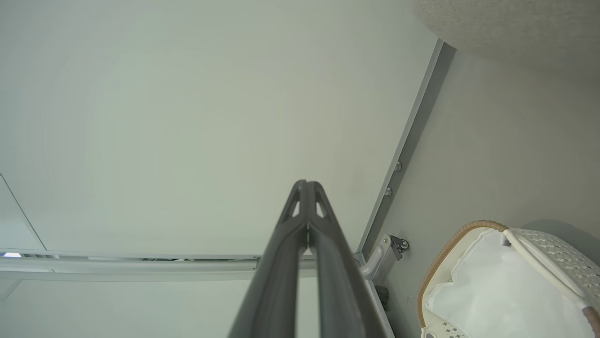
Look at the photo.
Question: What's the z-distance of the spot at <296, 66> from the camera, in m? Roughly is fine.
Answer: roughly 0.57 m

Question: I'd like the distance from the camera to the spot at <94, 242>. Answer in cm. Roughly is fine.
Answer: roughly 77 cm

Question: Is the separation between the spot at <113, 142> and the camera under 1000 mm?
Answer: yes

